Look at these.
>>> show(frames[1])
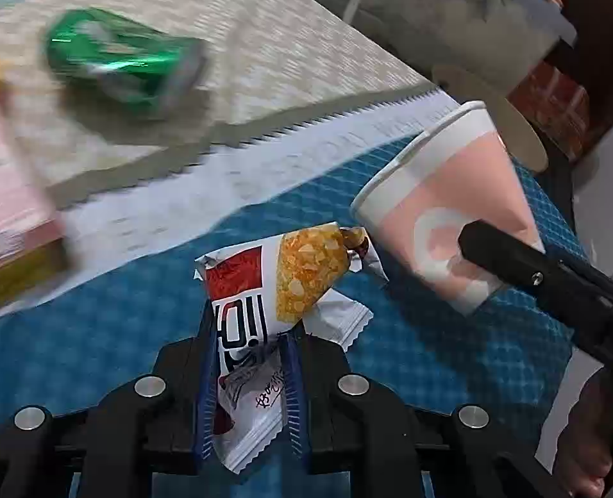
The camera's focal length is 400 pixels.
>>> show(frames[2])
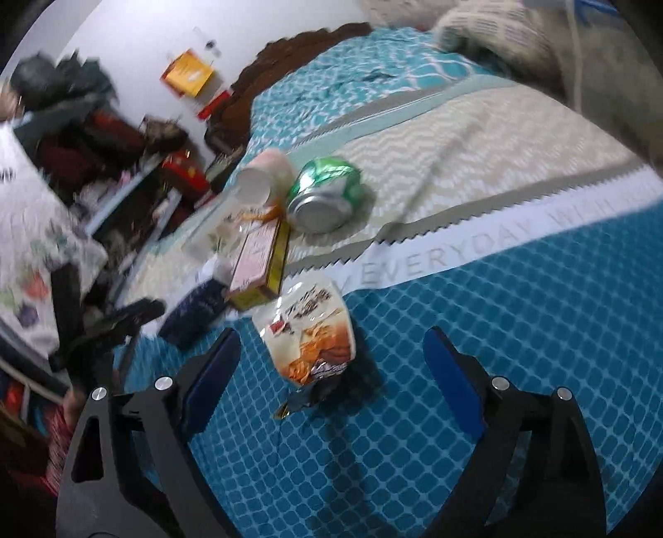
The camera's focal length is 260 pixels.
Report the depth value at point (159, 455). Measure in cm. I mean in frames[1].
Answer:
6.2 centimetres.
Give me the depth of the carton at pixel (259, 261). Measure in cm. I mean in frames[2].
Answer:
26.2 centimetres.
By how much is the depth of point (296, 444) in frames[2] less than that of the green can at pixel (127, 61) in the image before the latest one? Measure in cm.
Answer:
3.7 centimetres.
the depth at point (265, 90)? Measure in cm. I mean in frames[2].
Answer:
168.7 centimetres.
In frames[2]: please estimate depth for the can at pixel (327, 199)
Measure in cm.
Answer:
23.1 centimetres.
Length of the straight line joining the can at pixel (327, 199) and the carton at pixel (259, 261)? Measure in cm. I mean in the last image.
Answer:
9.7 centimetres.
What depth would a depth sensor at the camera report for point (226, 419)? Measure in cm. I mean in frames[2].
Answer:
17.9 centimetres.
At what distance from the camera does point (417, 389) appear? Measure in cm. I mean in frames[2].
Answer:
12.6 centimetres.
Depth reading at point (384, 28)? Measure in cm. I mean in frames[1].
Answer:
59.1 centimetres.
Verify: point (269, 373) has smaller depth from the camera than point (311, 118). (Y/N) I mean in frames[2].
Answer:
Y.
